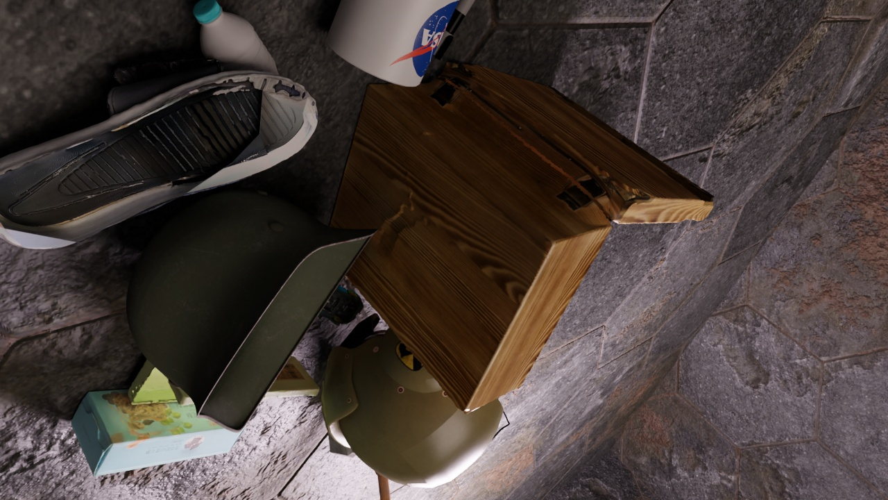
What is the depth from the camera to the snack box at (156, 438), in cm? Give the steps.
Opposite edges: (85, 458), (241, 430)
Actual span parallel to the image plane ≈ 18.0 cm
Span in pixels = √((241 − 85)² + (458 − 430)²) = 158 px
Focal length ≈ 640 px
Distance from the camera = focal length × actual span / span in pixels = 640 × 18.0 / 158 = 72.9 cm
